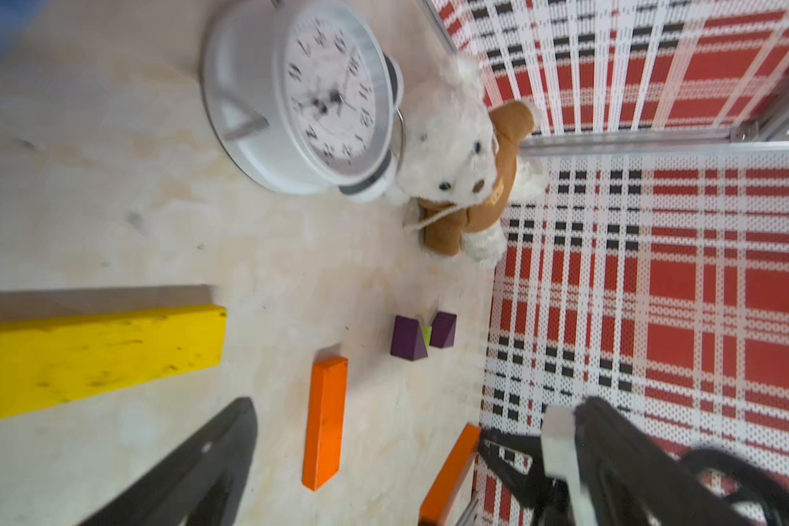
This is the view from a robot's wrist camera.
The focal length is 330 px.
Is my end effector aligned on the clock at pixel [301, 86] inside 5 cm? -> no
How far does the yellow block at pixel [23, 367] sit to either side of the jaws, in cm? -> left by 14.1
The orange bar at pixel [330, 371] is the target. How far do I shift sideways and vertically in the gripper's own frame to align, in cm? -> left by 6.7; down by 12.6
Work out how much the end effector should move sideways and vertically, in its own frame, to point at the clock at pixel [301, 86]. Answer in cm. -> left by 6.3; up by 7.1
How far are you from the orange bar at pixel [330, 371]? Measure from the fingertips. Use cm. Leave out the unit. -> 19.0
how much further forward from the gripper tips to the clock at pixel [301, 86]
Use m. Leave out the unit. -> 0.135
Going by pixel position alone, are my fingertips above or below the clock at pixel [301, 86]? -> below
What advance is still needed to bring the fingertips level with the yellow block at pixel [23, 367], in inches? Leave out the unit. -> 0.9
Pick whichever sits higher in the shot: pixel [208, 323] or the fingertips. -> pixel [208, 323]
